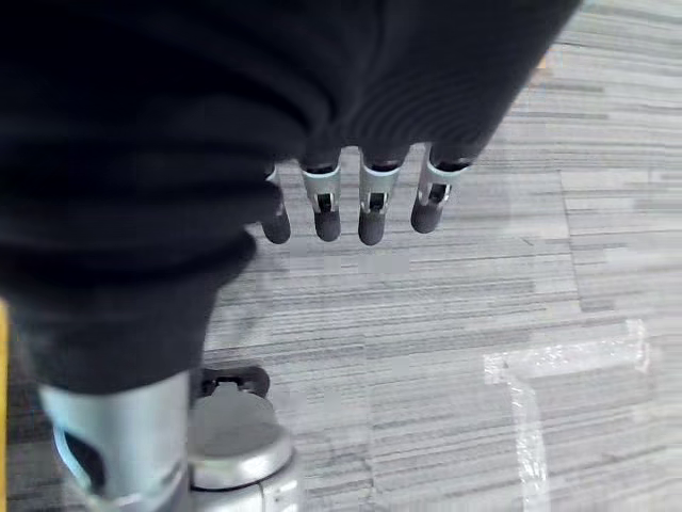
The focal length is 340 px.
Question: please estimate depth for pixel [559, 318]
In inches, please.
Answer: about 25 inches

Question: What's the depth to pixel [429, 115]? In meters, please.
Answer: about 0.07 meters

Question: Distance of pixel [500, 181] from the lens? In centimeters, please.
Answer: about 64 centimeters

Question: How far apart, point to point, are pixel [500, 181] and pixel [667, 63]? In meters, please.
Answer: about 0.51 meters

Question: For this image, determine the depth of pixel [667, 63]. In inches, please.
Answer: about 28 inches

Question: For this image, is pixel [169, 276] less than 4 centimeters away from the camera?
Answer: no

